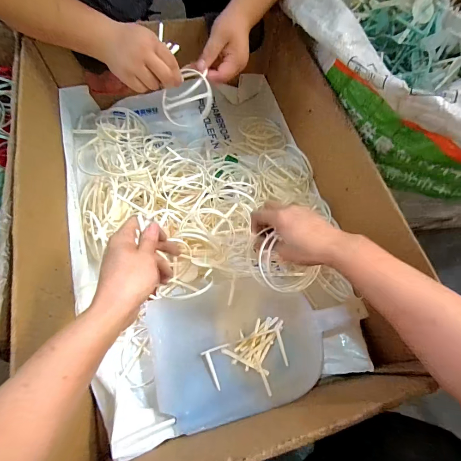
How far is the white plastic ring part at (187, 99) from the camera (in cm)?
49.5
